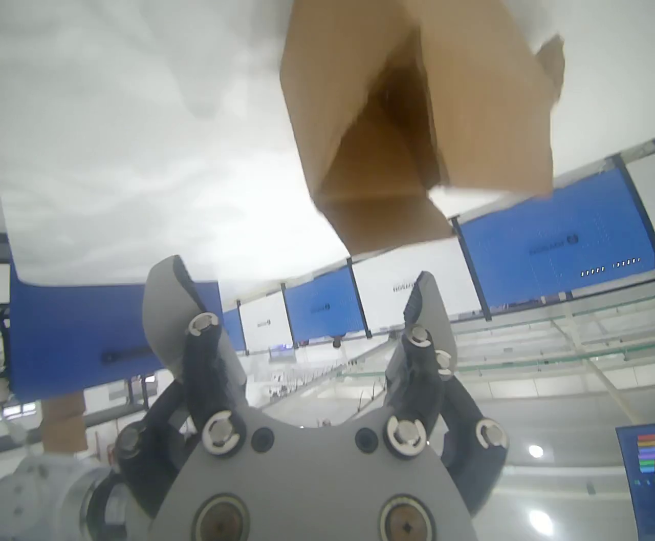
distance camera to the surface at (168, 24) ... 10 centimetres.
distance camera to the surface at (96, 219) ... 23 centimetres.
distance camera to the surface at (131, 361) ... 49 centimetres.
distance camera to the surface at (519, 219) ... 244 centimetres.
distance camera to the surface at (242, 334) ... 499 centimetres.
